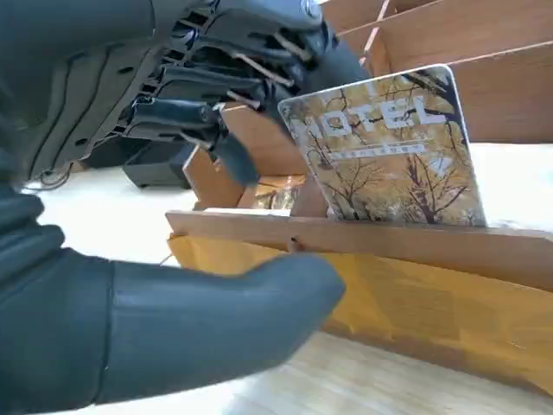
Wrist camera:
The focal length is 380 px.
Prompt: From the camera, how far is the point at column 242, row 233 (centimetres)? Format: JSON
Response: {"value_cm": 17.7}

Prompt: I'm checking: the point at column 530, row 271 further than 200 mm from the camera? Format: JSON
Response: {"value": false}

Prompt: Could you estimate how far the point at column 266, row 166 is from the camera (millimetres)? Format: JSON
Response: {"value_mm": 254}

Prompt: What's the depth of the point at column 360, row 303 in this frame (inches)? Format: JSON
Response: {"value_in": 6.0}

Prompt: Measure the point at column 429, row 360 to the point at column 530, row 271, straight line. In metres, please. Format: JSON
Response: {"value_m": 0.069}

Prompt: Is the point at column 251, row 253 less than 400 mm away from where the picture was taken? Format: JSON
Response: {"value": true}

